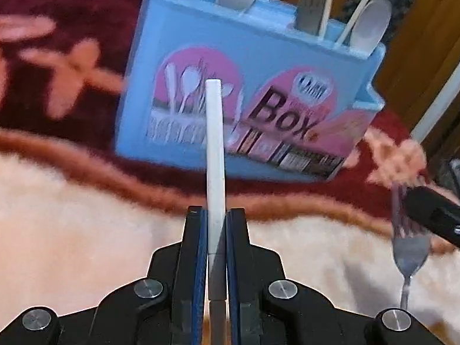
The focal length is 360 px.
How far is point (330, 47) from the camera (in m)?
0.21
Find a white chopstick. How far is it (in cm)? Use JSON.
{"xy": [215, 133], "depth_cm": 14.7}
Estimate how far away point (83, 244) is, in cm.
16.9
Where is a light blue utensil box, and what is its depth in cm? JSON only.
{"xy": [301, 101], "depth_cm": 23.1}
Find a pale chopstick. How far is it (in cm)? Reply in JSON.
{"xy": [323, 27], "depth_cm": 26.8}
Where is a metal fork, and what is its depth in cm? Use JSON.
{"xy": [411, 239], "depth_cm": 18.5}
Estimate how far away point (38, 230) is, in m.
0.16
